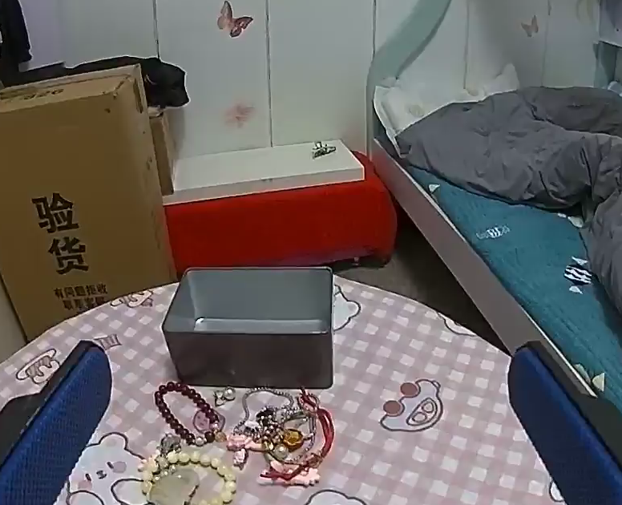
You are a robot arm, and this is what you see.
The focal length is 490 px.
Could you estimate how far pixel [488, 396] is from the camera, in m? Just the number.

0.41

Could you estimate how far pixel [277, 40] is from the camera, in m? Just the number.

1.66

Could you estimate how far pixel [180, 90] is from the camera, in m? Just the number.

1.54

